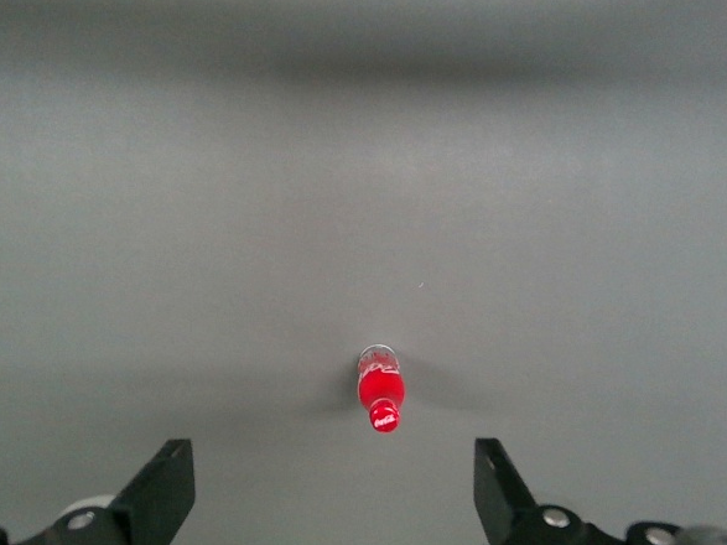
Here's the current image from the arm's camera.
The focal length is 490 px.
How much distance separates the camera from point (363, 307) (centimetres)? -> 63.0
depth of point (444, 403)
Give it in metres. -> 0.647
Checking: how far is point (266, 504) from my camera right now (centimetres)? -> 66.7
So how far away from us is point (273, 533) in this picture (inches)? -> 26.6
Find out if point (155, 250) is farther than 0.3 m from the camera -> Yep.
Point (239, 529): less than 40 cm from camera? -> Nope.
